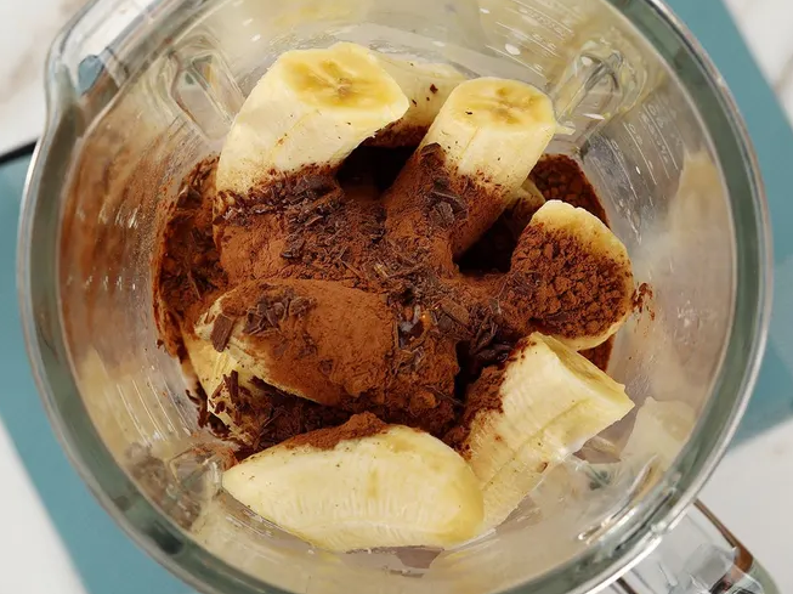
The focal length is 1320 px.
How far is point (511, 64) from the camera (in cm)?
35.1
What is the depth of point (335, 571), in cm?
31.2
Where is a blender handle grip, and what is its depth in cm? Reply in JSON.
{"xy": [704, 589], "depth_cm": 32.4}
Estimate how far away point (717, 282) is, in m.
0.31
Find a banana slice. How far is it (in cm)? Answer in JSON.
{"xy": [363, 487], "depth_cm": 28.3}
